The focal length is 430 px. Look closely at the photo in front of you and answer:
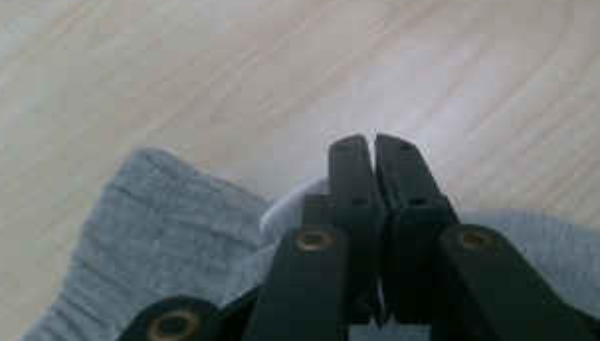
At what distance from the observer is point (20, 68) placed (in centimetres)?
19.6

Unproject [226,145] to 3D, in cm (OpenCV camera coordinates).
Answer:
(-2.9, -1.0, 17.6)

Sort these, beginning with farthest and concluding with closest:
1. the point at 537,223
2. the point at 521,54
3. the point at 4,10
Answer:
the point at 4,10
the point at 521,54
the point at 537,223

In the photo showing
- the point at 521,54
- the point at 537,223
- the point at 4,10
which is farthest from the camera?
the point at 4,10

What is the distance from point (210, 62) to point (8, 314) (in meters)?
0.122

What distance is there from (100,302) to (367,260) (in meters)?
0.123

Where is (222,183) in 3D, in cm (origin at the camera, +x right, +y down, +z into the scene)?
(-3.0, 0.5, 17.1)

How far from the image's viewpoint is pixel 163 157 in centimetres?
17.5

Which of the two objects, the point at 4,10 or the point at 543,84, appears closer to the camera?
the point at 543,84

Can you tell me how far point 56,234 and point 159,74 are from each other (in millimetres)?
76

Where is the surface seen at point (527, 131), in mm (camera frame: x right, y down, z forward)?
(90, -15, 163)

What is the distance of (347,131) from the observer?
171 millimetres

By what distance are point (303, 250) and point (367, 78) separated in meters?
0.120

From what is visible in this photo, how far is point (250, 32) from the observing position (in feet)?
0.617

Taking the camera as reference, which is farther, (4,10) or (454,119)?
(4,10)

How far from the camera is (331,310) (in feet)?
0.190

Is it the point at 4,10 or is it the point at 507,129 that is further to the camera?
the point at 4,10

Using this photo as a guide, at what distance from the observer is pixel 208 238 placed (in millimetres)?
168

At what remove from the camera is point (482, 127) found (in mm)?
165

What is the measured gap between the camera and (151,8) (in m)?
0.197

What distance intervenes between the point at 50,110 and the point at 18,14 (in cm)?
5.5

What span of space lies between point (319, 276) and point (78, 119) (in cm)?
15.9

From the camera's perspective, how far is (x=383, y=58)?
178 millimetres
